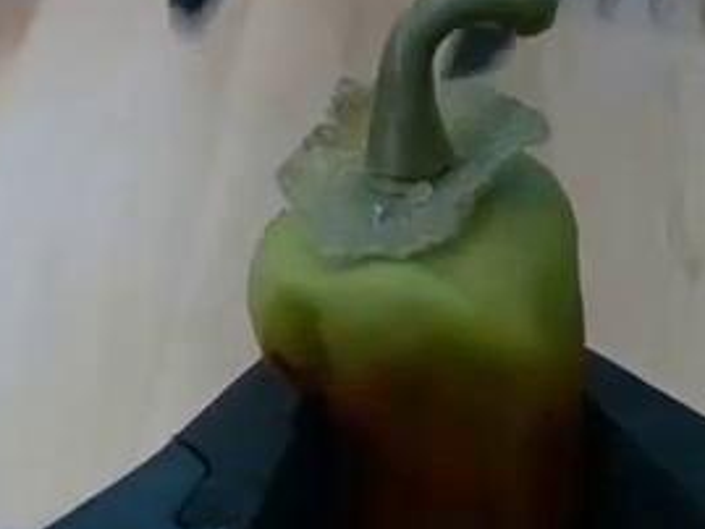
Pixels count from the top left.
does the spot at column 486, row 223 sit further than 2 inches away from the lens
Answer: Yep.
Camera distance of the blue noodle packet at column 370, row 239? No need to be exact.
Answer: I don't see the blue noodle packet anywhere in the frame.
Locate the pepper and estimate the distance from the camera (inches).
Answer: column 415, row 373, 3 inches
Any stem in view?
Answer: Yep.
